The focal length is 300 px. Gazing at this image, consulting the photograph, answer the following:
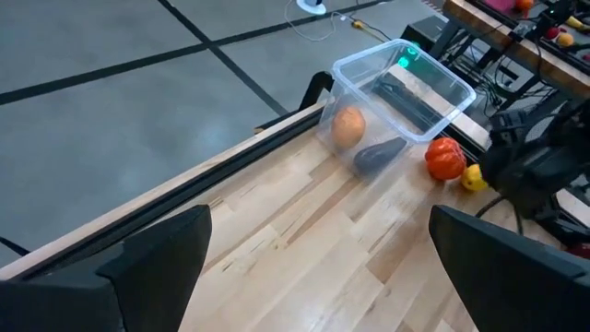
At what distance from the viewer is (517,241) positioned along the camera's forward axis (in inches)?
2.96

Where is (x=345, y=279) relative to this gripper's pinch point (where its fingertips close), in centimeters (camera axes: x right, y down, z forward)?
(5.9, 13.9, 31.3)

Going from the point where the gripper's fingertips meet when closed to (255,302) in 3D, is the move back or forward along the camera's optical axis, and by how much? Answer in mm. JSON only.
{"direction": "forward", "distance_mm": 263}

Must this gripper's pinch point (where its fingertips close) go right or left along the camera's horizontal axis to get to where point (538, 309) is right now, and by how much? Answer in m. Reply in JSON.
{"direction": "right", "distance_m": 0.043}

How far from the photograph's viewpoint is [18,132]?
1.349m

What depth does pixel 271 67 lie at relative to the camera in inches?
84.80

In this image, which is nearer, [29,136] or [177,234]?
[177,234]

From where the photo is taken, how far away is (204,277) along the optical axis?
0.373 meters

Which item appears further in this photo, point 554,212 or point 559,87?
point 559,87

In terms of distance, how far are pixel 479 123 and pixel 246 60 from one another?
5.941ft

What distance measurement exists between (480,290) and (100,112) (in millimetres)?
1826

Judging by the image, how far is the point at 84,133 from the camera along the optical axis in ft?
4.710

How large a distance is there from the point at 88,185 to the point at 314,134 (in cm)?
119.0

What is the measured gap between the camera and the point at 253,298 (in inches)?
14.74

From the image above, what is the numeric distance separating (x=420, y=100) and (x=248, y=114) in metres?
1.308

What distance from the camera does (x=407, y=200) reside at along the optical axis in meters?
0.547

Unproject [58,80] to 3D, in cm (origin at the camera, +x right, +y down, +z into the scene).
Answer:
(-127.1, -46.9, 157.5)

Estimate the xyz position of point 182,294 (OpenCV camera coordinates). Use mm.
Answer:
(-33, 37, 86)

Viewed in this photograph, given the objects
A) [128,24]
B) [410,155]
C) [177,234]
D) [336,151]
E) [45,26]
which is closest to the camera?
[177,234]

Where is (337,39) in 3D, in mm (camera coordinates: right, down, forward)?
(369, -1165, 2680)

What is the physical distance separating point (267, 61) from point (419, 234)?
1.949 metres

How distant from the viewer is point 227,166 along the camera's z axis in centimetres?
46.5

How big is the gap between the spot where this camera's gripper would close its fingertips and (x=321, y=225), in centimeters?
36.2

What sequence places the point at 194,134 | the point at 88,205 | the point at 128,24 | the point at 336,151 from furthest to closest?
the point at 128,24 → the point at 194,134 → the point at 88,205 → the point at 336,151

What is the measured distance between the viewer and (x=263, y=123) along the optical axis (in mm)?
1798

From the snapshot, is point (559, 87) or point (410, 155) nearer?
point (410, 155)

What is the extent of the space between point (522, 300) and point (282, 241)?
1.236ft
